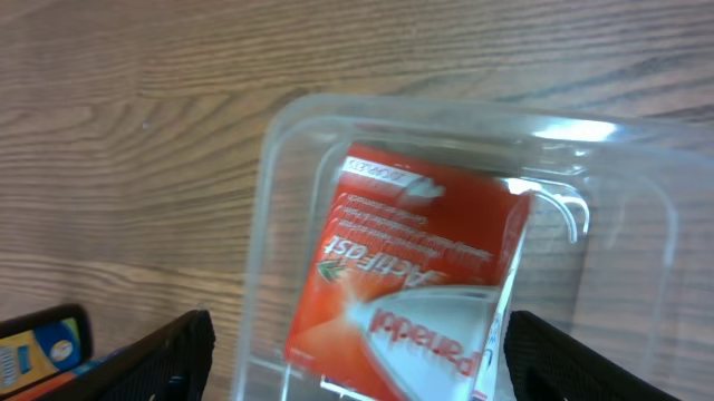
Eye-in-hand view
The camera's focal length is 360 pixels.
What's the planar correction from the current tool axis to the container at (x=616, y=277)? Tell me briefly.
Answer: Go 126 mm right and 35 mm down.
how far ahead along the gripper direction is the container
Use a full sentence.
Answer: Along the gripper's pointing direction, the container lies ahead of the fingertips by 70 mm.
